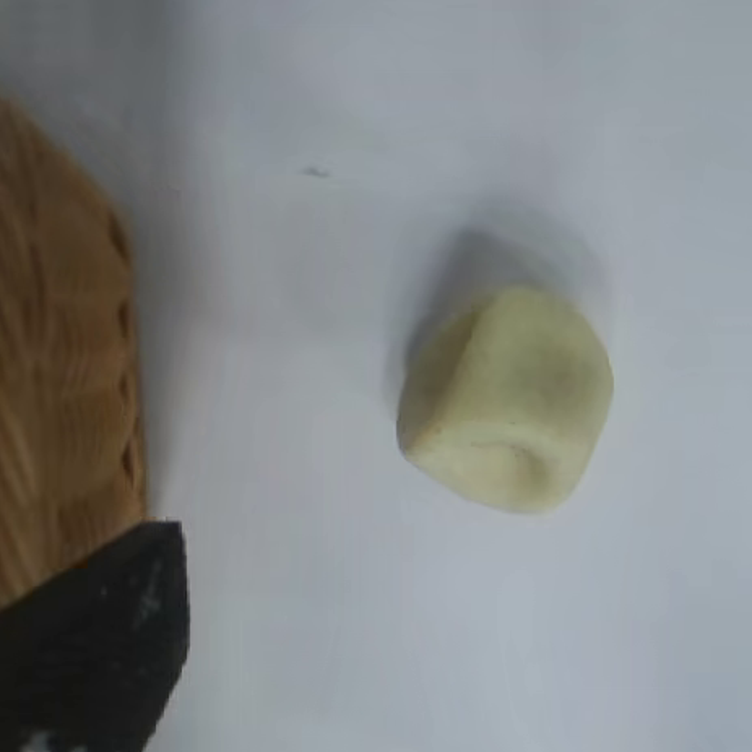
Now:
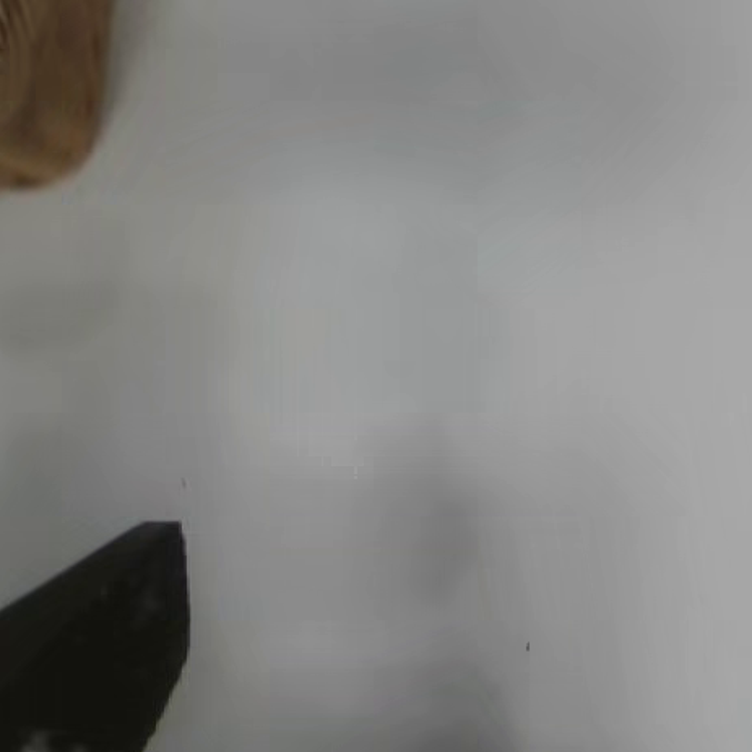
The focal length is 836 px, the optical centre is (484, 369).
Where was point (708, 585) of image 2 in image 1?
out of view
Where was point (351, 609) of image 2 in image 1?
out of view
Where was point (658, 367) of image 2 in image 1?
out of view
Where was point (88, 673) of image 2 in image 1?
on the gripper
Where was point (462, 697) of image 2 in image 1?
out of view
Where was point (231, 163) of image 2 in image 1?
[361, 634]
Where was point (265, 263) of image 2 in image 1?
[413, 745]
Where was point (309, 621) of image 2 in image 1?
out of view
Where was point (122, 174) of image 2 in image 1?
[234, 645]
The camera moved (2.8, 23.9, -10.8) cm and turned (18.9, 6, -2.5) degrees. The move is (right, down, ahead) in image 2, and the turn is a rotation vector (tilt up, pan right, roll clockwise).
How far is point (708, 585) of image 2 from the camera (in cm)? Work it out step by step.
Match in image 1: out of view, so can't triangulate
Depth ~ 30.7 cm
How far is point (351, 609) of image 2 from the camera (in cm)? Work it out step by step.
Match in image 1: out of view, so can't triangulate
Depth ~ 30.6 cm
